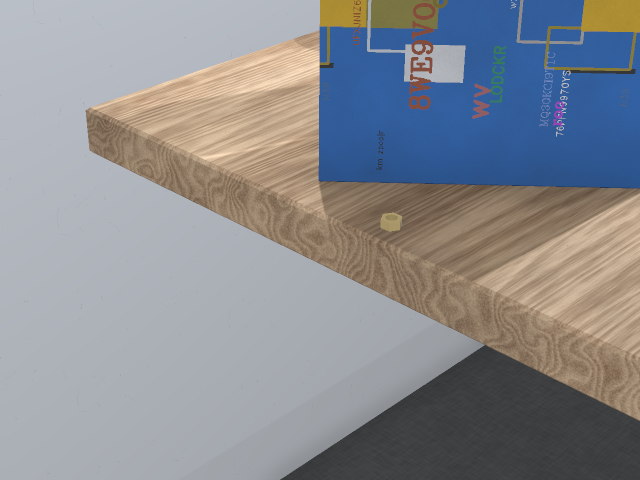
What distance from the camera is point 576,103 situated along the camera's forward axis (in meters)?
0.604

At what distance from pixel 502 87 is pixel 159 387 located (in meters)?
0.729

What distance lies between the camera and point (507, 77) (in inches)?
23.57

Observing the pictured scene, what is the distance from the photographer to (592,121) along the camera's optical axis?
1.996 feet

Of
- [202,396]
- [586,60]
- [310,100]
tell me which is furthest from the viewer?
[202,396]

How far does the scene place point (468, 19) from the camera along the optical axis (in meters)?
0.585

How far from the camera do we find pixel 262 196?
0.626 meters

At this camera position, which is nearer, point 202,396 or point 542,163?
point 542,163

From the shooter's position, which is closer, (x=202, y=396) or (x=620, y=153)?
(x=620, y=153)

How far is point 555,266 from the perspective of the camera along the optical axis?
555 mm

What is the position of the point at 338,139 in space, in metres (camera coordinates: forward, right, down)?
(0.618, 0.010, -0.052)

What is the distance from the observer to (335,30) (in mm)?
590

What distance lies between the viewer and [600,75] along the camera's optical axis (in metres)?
0.596

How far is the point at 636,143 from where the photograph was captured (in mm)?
613

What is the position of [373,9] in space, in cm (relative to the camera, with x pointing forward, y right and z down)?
(58.4, 2.6, -11.2)

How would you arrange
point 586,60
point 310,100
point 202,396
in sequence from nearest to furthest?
1. point 586,60
2. point 310,100
3. point 202,396

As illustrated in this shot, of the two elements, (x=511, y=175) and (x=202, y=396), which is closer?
(x=511, y=175)

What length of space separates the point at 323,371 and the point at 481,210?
0.866m

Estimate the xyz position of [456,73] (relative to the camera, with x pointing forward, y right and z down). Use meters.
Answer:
(0.599, 0.068, -0.083)

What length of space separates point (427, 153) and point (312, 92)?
14.1cm

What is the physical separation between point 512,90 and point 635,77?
0.061m

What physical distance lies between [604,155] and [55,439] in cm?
71.5

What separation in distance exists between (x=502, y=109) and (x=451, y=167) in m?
0.041
